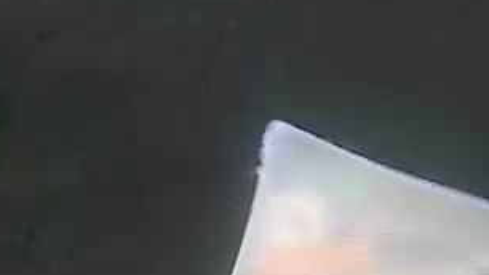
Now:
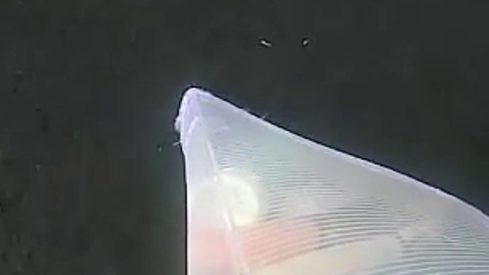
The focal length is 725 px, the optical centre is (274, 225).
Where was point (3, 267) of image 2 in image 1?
out of view
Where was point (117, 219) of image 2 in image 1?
out of view
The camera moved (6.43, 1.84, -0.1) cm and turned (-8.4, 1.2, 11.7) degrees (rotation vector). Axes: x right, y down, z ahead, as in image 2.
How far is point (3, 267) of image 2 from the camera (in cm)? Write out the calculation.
In image 1: out of view, so can't triangulate
Depth by eye ~ 27.8 cm
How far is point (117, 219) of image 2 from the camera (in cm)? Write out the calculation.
In image 1: out of view, so can't triangulate
Depth by eye ~ 28.3 cm
